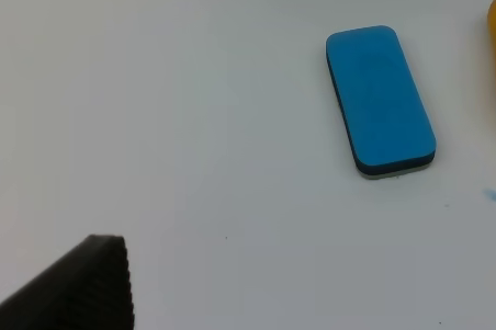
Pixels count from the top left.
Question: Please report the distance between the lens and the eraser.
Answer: 417 millimeters

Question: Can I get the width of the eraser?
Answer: 50 millimeters

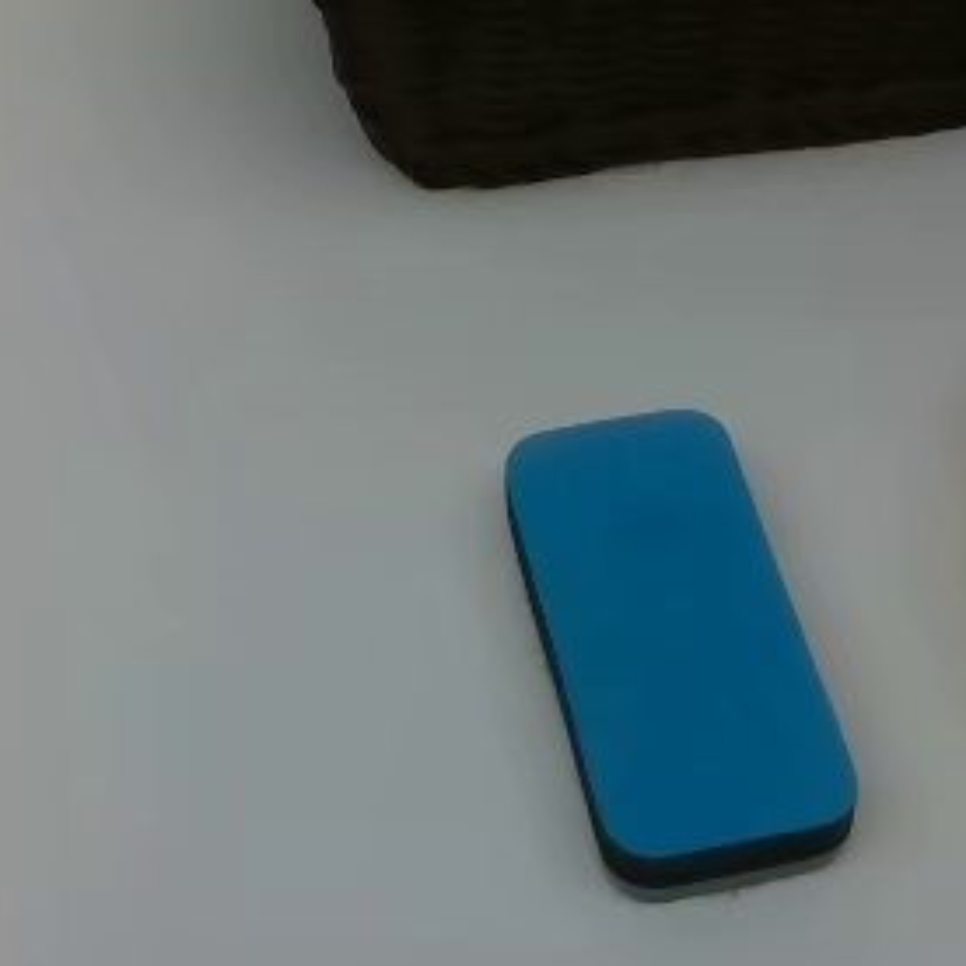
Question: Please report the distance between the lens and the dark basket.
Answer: 488 millimeters

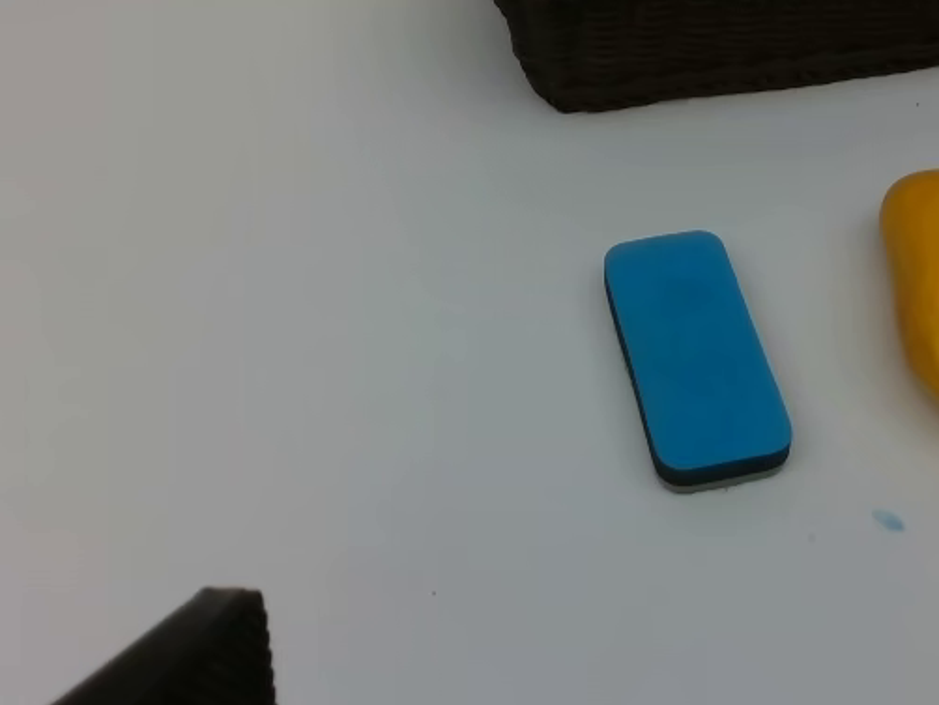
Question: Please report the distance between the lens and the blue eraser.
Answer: 416 millimeters

